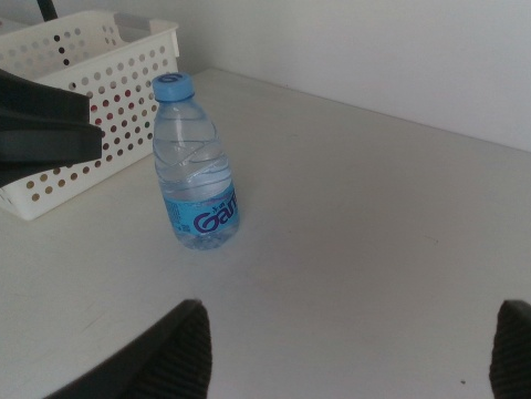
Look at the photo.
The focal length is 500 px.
To grasp the bottle, the gripper must open about 6.3 centimetres.
Taking its longest dimension, the bottle measures about 16.5 centimetres.
The dustbin sits 53.3 centimetres from the camera.
